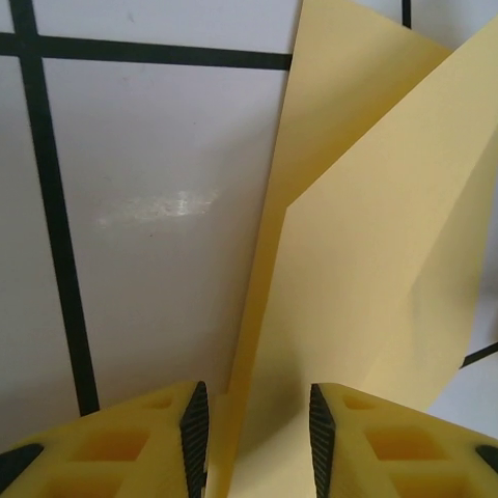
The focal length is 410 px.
| the yellow paper sheet seen at column 362, row 298 lateral offset relative to the gripper | 3 cm right |
| forward distance from the fingertips along the approach axis to the yellow paper sheet seen at column 362, row 298 | 2 cm |
